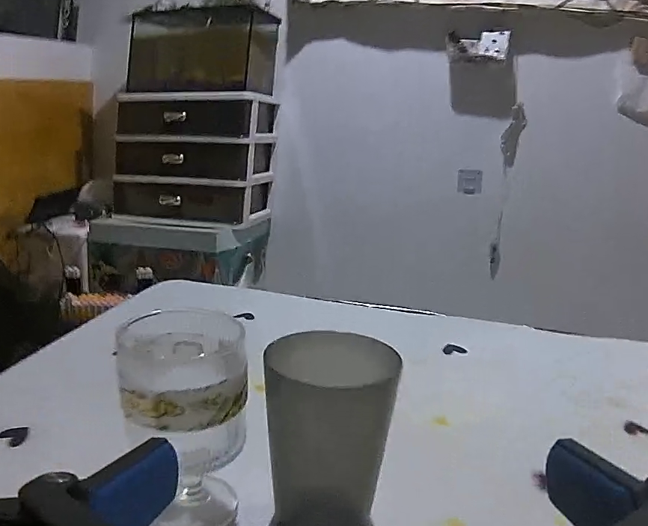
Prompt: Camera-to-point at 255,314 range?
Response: The point at 255,314 is at a depth of 67.4 cm.

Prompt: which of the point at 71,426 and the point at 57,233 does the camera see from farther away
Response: Comparing the point at 71,426 with the point at 57,233, the object at greater depth is the point at 57,233.

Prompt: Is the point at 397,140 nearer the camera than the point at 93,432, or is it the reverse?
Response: In the comparison between the point at 397,140 and the point at 93,432, the closer to the camera is the point at 93,432.

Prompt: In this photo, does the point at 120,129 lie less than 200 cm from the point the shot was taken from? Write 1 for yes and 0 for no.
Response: 1

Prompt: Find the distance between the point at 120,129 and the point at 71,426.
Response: The point at 71,426 lies at a distance from the point at 120,129 of about 91.7 cm.

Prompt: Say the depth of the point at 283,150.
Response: The point at 283,150 lies at roughly 133.8 cm from the camera.

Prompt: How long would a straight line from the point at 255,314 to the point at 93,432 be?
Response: The actual distance between the point at 255,314 and the point at 93,432 is close to 30.4 cm.

